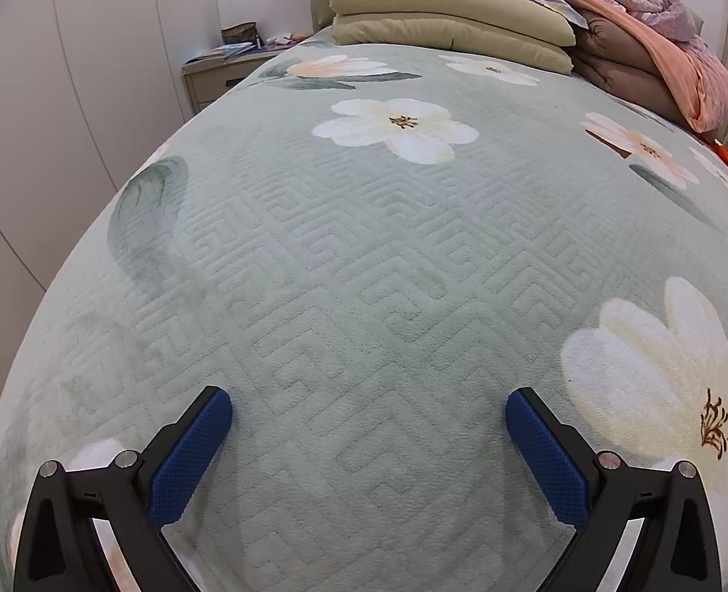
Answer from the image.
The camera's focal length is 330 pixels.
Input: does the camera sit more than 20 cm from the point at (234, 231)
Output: no
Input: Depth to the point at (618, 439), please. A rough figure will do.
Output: 9 cm
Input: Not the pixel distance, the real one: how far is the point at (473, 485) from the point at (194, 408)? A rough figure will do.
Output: 9 cm
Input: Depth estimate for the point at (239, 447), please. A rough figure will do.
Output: 9 cm
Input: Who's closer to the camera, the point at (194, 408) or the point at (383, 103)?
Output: the point at (194, 408)
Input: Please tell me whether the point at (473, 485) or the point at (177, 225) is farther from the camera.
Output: the point at (177, 225)
